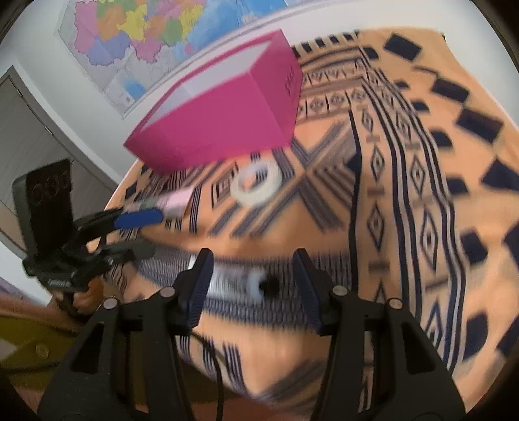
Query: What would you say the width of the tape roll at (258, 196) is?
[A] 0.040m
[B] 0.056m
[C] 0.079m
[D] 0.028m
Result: [B] 0.056m
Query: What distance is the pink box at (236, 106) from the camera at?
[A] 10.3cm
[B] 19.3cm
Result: [B] 19.3cm
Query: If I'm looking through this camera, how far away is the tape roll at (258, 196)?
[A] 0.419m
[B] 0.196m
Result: [B] 0.196m
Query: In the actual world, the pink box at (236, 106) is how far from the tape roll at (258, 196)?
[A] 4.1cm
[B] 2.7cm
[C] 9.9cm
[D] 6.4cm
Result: [C] 9.9cm
